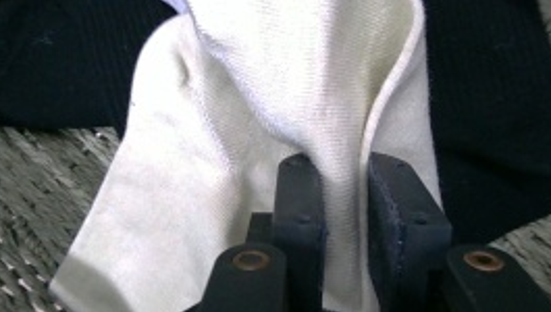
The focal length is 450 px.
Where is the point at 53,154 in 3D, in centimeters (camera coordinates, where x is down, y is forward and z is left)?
(0.0, 20.4, 9.8)

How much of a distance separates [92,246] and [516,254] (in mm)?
163

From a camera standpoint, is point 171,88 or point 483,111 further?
point 483,111

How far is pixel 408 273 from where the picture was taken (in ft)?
0.25

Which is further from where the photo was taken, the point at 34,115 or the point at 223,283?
the point at 34,115

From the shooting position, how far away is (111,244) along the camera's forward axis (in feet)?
0.51

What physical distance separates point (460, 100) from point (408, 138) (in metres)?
0.07

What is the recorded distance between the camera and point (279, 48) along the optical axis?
99mm

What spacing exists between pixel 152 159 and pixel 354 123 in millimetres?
69

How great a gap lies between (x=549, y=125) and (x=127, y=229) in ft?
0.53

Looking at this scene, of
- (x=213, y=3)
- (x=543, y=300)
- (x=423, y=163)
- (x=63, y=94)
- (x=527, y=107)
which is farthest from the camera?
(x=63, y=94)

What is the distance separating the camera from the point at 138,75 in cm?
13.5

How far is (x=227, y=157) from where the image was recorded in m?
0.13

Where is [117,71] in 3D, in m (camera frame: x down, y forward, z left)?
(-0.034, 0.186, 0.064)

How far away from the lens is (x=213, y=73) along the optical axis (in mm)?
126

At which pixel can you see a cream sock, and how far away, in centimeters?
(277, 69), 10.0 centimeters

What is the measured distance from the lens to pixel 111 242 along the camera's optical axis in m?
0.15

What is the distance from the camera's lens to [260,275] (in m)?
0.07
